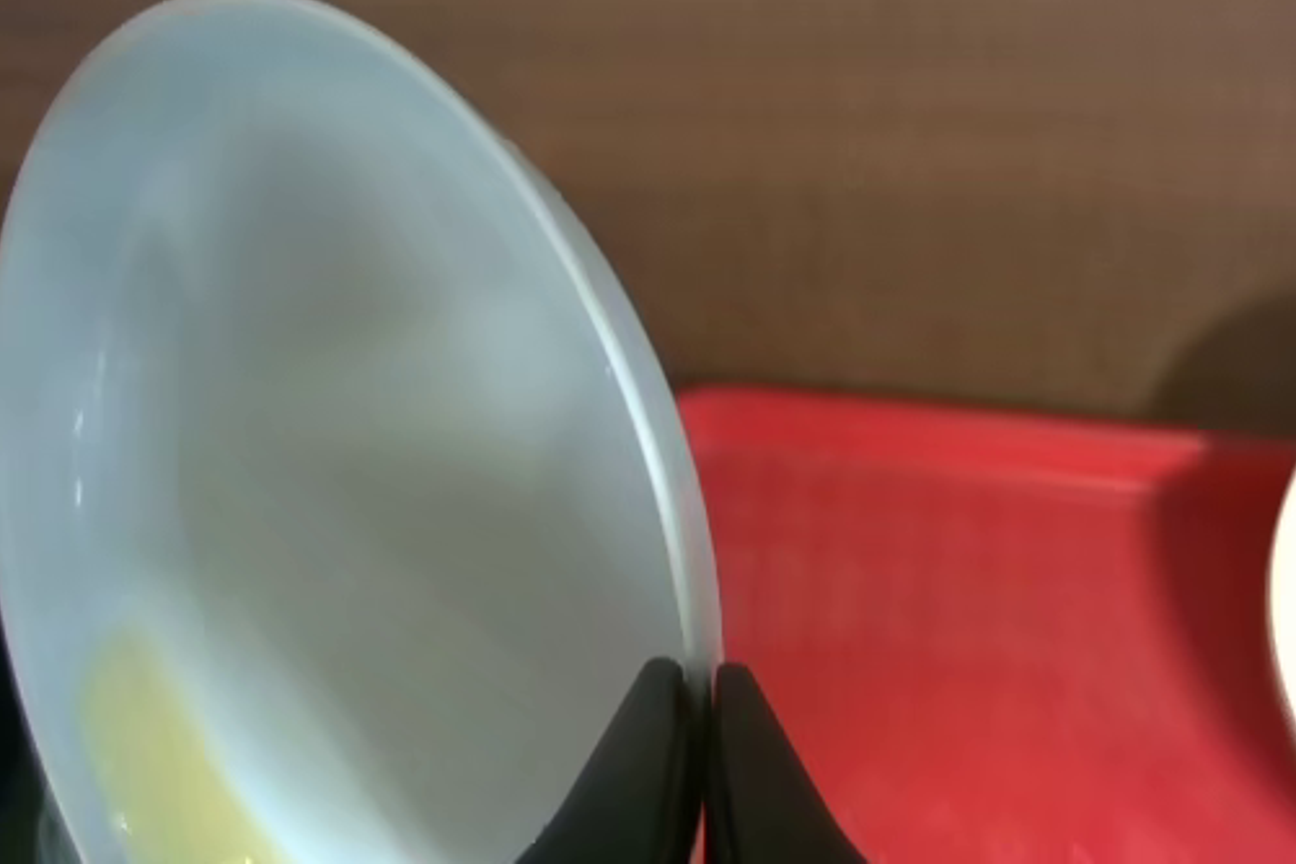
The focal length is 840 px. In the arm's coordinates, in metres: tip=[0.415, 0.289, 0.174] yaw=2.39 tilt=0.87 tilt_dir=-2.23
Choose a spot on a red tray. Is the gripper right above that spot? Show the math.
Red tray: at (992, 567)
Spot straight below the gripper: (755, 755)
Offset right in the picture ≈ 0.078 m
Offset up in the picture ≈ 0.056 m
Picture right, in the arm's axes = (cos(yaw), sin(yaw)) = (cos(2.39), sin(2.39)) = (-0.731, 0.683)
Picture up, in the arm's axes = (-sin(yaw), cos(yaw)) = (-0.683, -0.731)
Move = offset right · picture right + offset up · picture up = 0.078 · (-0.731, 0.683) + 0.056 · (-0.683, -0.731) = (-0.095, 0.012) m
New position = tip + move = (0.415, 0.289) + (-0.095, 0.012) = (0.320, 0.301) m
Distance to move = √((-0.095)² + 0.012²) = 0.096 m
Lined up (within 0.02 m)? 0.096 ≥ 0.02, so no
